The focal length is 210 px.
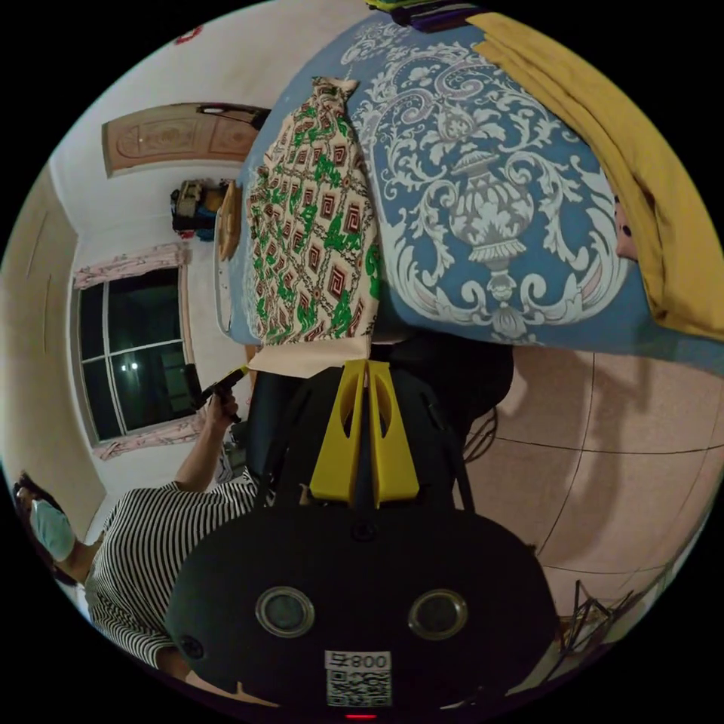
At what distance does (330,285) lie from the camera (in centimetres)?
33.6

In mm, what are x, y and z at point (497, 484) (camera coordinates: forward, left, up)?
(752, -586, -511)

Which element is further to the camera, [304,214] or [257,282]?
[257,282]

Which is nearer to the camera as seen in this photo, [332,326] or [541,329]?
[541,329]

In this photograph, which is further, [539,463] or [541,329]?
[539,463]

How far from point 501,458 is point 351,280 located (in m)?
0.890

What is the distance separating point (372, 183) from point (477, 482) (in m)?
1.109

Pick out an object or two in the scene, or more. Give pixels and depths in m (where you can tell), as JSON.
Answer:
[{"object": "bedspread", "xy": [490, 188]}, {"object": "shirt", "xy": [317, 226], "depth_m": 0.345}, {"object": "yellow cloth", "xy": [648, 173]}, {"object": "hem", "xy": [309, 360]}]

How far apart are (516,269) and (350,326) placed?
0.745ft

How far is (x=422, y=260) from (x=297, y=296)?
326mm

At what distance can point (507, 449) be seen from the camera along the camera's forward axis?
0.712 meters

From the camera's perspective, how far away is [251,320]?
0.861m

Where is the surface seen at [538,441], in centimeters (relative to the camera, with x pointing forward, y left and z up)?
(61.3, -65.0, -27.2)

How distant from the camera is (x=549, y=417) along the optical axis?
574 mm

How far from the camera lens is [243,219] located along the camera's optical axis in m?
0.868

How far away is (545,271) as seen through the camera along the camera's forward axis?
0.389 ft

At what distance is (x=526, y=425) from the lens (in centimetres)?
64.5

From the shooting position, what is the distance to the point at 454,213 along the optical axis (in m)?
0.163
